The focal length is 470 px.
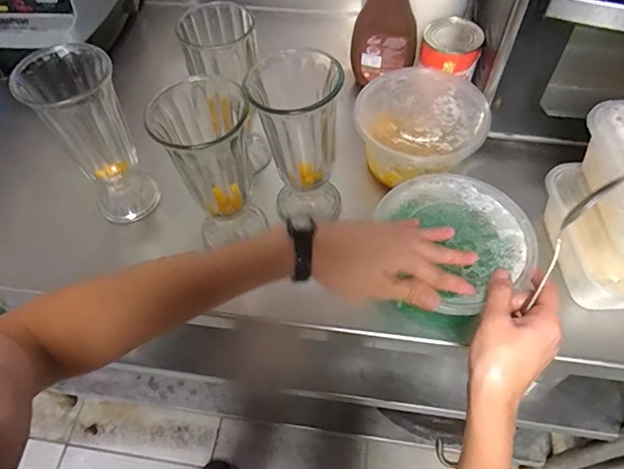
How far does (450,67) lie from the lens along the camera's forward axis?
1.874ft

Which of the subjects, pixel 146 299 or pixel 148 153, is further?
pixel 148 153

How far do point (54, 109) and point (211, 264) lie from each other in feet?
0.680

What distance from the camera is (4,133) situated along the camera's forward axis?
649mm

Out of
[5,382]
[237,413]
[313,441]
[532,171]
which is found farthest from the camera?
[313,441]

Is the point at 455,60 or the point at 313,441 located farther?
the point at 313,441

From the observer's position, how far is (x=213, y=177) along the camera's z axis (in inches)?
17.71

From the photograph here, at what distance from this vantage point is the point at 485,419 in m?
0.344

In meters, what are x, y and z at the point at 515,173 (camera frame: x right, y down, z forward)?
(0.271, -0.082, 0.624)

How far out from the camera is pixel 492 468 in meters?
0.331

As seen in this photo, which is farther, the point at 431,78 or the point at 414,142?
the point at 431,78

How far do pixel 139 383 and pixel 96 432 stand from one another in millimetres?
261

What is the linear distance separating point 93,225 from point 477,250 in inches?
16.94

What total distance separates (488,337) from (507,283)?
0.054 meters

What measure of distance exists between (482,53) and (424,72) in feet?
0.267

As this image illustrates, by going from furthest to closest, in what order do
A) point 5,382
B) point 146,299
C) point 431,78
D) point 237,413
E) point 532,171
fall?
point 237,413, point 532,171, point 431,78, point 146,299, point 5,382

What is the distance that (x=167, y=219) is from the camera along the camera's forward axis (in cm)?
66.7

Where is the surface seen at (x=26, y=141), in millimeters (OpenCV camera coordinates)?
(-382, -124, 625)

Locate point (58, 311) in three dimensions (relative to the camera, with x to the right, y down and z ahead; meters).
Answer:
(-0.175, 0.054, 0.324)

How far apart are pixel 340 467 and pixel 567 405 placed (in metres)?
0.611

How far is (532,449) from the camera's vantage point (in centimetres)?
104.3

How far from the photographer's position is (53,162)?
0.563 m

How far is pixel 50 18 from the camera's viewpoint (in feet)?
2.089
